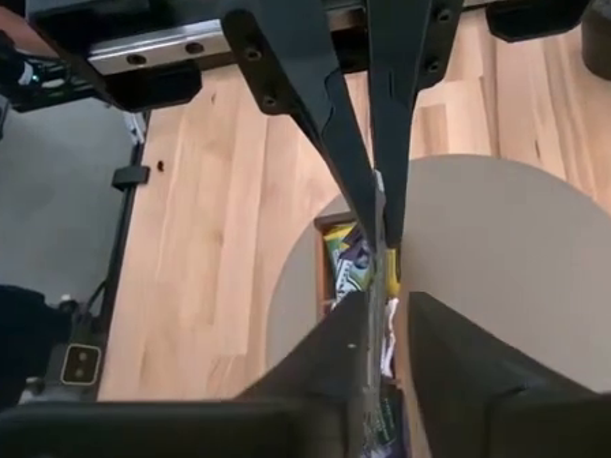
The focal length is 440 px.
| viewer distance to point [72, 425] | 1.4 in |
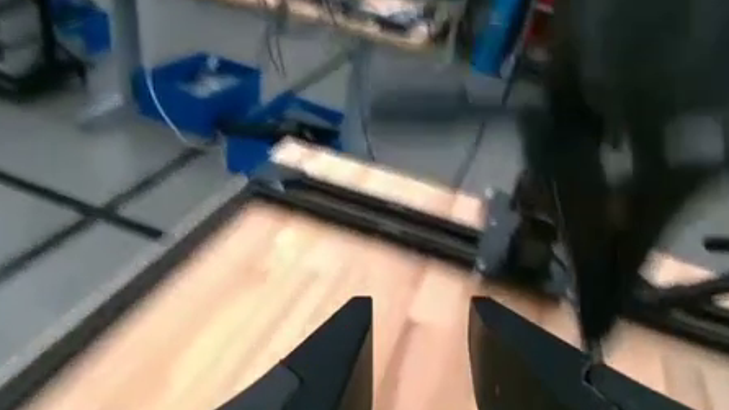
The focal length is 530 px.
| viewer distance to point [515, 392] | 3.0 in |
